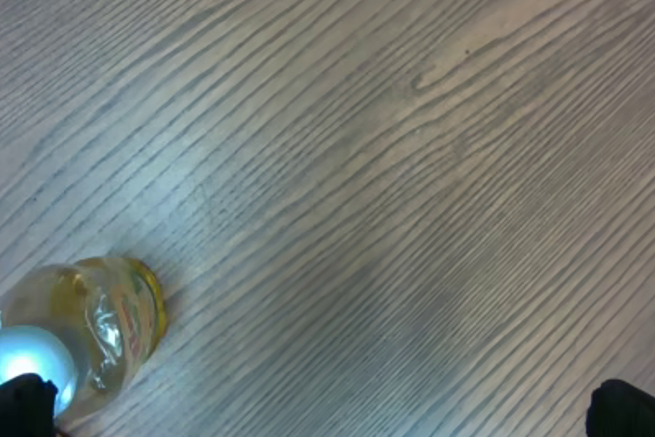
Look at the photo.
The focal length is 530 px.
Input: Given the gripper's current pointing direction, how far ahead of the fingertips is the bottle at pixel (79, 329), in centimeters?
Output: Looking down the gripper's axis, the fingertips are behind the bottle at pixel (79, 329) by 7.5 cm.
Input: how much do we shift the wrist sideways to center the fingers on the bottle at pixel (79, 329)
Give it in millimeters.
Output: For the fingers to line up with the bottle at pixel (79, 329), the hand should shift 88 mm to the left.
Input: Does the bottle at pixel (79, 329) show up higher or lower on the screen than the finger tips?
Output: In the photo, the bottle at pixel (79, 329) appears higher than the finger tips.
